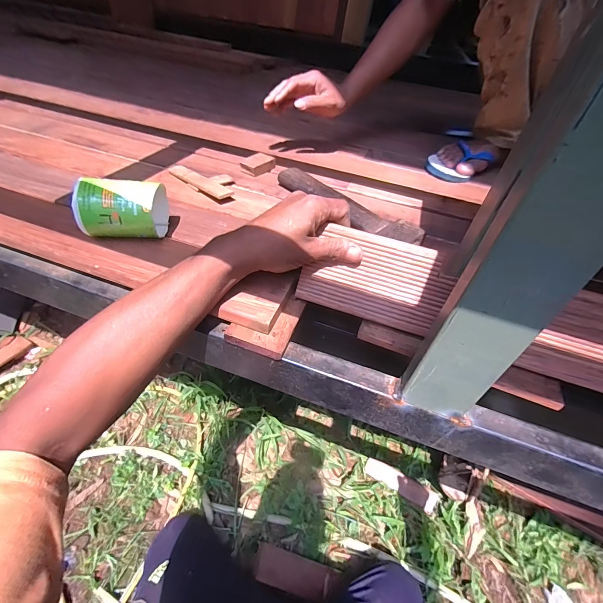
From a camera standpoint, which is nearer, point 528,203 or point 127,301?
point 528,203

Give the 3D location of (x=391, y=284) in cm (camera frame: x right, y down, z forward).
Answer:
(9.7, -1.7, 36.3)

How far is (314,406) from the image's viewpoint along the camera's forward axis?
3.522 ft

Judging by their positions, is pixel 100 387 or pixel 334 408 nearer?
pixel 100 387

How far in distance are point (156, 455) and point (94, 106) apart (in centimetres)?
91.3

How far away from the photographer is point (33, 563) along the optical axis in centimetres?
19.4

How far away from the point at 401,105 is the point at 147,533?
1.530 meters

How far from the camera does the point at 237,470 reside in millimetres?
896

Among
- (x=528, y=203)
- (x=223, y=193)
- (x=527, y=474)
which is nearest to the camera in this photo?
(x=528, y=203)

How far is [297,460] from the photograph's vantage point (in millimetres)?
943

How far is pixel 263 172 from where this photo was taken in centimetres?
59.9

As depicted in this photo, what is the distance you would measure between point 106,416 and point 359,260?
0.283 m

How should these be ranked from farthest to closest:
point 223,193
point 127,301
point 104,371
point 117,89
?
point 117,89 > point 223,193 > point 127,301 > point 104,371

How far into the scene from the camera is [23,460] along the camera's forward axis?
0.220 meters

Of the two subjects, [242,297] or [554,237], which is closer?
[554,237]

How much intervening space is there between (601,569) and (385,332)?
0.976 metres

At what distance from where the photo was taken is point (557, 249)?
0.203 m

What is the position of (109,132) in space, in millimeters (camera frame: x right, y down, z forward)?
(-388, -339, 660)

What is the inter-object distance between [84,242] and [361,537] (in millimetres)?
900

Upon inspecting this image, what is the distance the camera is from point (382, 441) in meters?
0.993

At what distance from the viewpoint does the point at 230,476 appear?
0.874m

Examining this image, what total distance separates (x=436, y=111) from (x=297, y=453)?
123.4cm

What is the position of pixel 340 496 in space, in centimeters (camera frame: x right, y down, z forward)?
(10.4, 52.7, 85.8)
